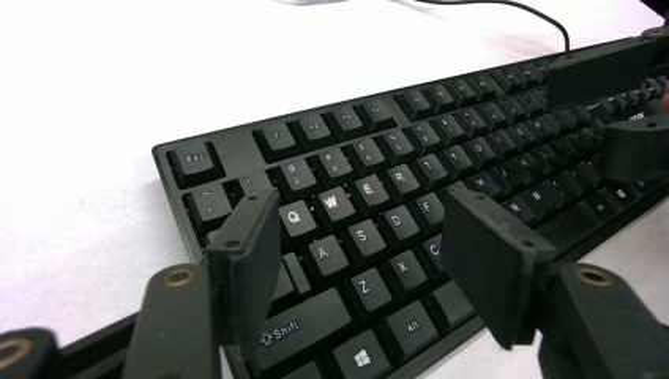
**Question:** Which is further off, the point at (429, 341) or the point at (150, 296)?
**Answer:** point at (429, 341)

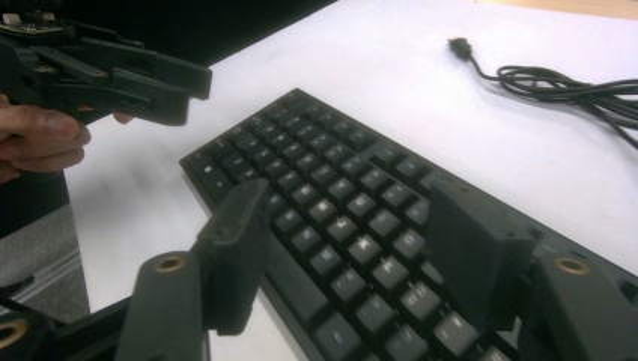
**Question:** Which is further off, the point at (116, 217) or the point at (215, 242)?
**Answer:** point at (116, 217)

